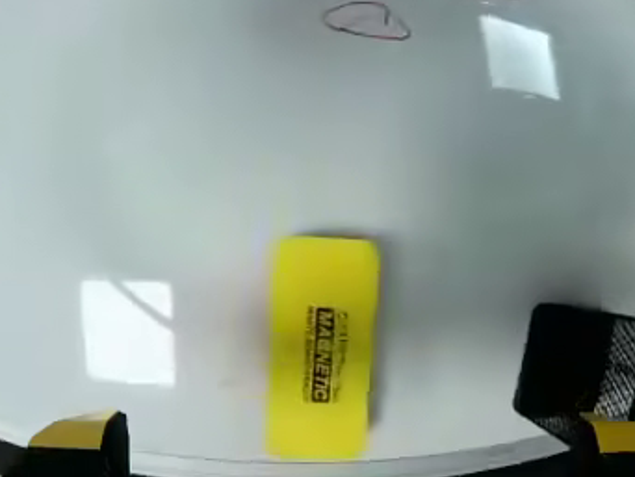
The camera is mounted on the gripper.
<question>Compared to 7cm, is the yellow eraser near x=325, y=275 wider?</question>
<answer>No.</answer>
